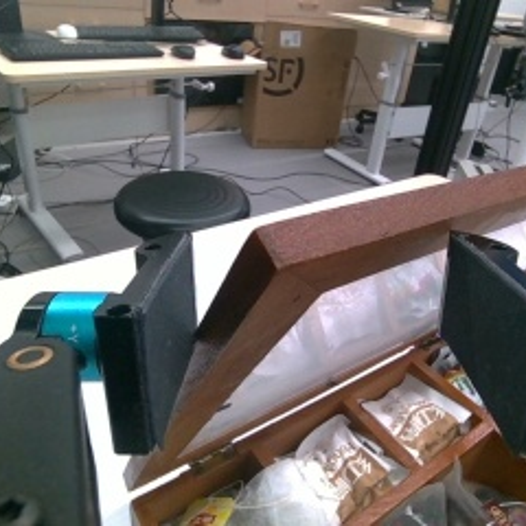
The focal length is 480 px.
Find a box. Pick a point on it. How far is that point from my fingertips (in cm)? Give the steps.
Where the fingertips would meet: pixel (319, 294), depth ≈ 11.4 cm
Box: pixel (296, 93), depth ≈ 256.6 cm
Ahead = object depth - fingertip depth = 256.6 - 11.4 = 245.2 cm
Right of the fingertips ≈ 8.9 cm
Down from the fingertips ≈ -92.5 cm
Total distance = √(ahead² + right² + down²) = √(245.2² + 8.9² + (-92.5)²) = 262.2 cm
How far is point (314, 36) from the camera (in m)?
2.44
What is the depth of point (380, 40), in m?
2.56
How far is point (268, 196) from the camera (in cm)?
215.6
